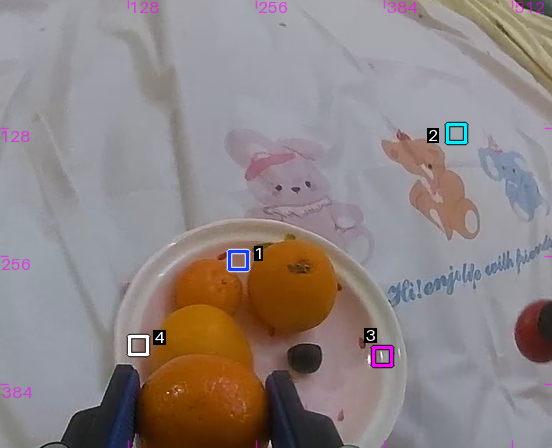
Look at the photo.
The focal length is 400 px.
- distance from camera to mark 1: 0.29m
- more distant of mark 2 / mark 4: Mark 2
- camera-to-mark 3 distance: 0.27m
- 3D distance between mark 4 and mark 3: 0.17m
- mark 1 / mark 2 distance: 0.35m
